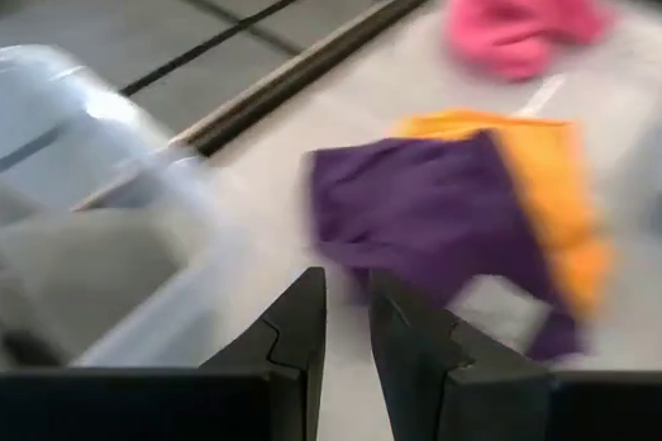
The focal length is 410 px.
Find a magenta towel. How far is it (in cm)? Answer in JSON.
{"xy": [508, 20], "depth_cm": 44.7}
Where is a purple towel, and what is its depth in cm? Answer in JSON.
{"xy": [418, 213], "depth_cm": 22.4}
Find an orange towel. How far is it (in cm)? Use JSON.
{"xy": [536, 142], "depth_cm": 33.0}
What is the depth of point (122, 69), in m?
1.869
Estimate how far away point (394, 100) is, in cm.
41.8
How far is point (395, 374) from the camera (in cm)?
8.0
